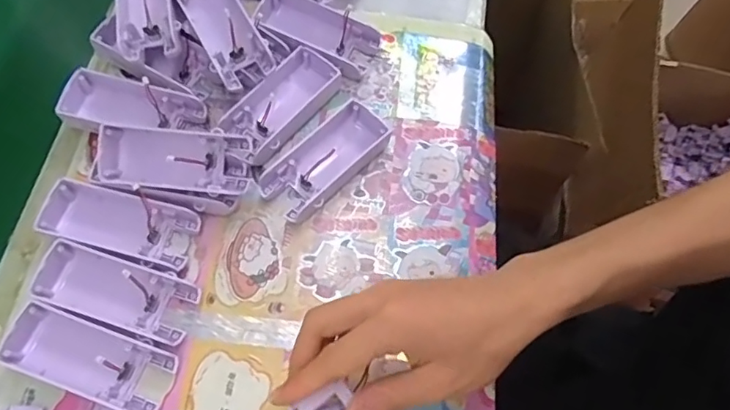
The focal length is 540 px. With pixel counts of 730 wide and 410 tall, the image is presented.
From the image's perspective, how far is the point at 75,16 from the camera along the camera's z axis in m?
0.710

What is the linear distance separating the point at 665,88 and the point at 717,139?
0.149 m

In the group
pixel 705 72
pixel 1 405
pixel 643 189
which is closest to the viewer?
pixel 1 405

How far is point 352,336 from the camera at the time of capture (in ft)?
0.966

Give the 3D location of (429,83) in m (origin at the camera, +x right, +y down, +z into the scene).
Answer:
(0.057, -0.107, 0.480)

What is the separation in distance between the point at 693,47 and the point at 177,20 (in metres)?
1.103

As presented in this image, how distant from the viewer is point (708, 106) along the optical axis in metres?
0.937

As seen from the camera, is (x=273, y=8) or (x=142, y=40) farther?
(x=273, y=8)

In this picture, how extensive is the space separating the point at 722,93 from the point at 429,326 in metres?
0.866

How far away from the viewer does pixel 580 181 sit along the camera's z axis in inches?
29.01

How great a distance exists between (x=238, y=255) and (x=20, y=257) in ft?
0.538

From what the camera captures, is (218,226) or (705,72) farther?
(705,72)

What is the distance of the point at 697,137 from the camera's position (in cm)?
98.7

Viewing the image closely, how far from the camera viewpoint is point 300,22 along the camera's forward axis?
503mm

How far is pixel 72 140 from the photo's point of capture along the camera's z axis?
45.1cm

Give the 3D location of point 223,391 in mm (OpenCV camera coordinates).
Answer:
(-98, 129, 377)

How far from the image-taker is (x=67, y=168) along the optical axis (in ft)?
1.440

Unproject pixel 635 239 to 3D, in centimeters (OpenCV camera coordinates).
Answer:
(16.6, 2.1, 33.4)

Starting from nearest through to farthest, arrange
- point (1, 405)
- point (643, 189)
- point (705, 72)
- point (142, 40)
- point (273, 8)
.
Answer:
point (1, 405)
point (142, 40)
point (273, 8)
point (643, 189)
point (705, 72)

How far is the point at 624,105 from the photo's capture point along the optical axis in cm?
67.5

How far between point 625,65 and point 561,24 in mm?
169

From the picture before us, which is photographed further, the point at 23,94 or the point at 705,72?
the point at 705,72

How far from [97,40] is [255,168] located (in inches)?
6.80
